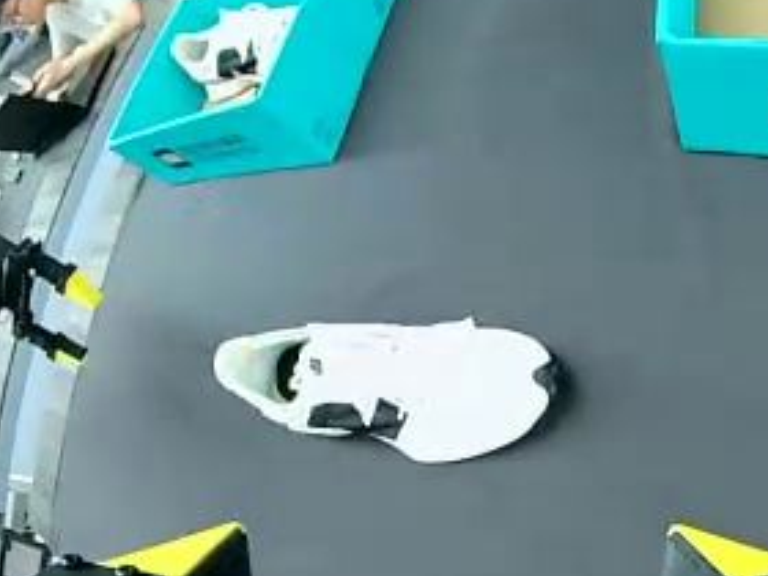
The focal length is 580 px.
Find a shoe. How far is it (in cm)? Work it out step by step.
Pixel: (445, 393)
Edge pixels: (385, 325), (389, 443)
Size in pixels = sqrt((389 - 385)^2 + (443 - 325)^2) = 118 px
True size ≈ 10.2 cm
Depth = focal length * true size / size in pixels = 580 * 10.2 / 118 = 50.1 cm
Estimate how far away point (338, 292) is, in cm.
59.6
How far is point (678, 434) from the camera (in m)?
0.408
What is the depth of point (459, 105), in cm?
59.5
